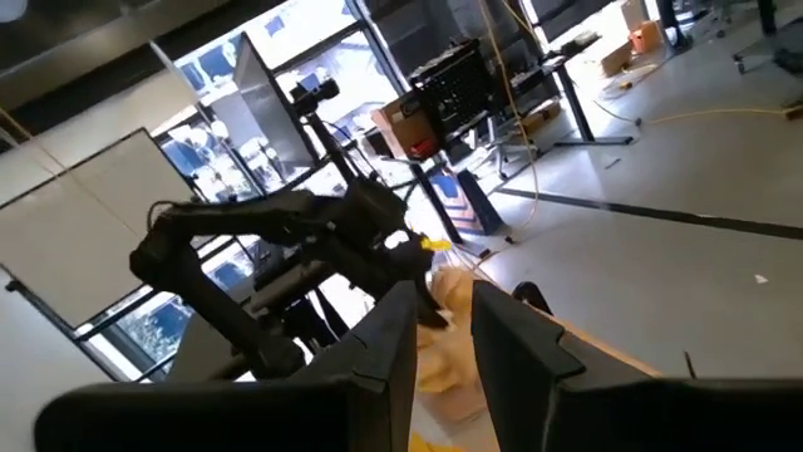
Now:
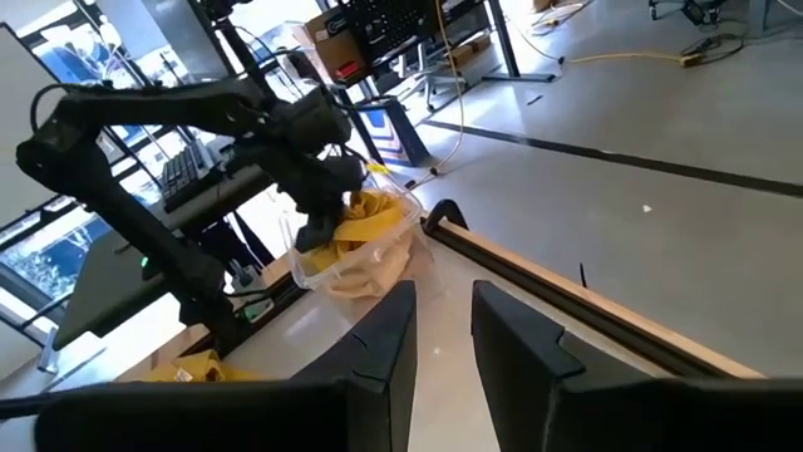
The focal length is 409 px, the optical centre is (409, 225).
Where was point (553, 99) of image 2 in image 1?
[633, 162]
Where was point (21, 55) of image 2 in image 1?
[152, 151]
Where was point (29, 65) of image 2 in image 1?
[156, 160]
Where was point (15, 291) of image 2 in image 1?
[126, 353]
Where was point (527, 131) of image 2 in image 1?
[607, 195]
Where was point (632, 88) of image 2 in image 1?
[725, 146]
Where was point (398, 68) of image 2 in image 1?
[469, 140]
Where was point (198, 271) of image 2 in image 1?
[277, 355]
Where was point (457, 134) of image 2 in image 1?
[532, 201]
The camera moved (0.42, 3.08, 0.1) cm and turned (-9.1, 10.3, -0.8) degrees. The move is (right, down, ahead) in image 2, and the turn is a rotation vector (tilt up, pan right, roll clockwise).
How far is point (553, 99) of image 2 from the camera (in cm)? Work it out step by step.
Match in image 1: (633, 162)
Lens distortion: small
With the camera's turn undone = (633, 162) rotated by (9.1, -10.3, 0.8) degrees = (552, 103)
Shift in y = 103 - 99 = 4 px, too small to triangulate
Depth by eye ≈ 275.7 cm
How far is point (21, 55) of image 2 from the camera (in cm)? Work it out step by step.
Match in image 1: (152, 151)
Lens distortion: small
With the camera's turn undone = (152, 151) rotated by (9.1, -10.3, 0.8) degrees = (20, 59)
Shift in y = 59 - 55 = 4 px, too small to triangulate
Depth by eye ≈ 233.2 cm
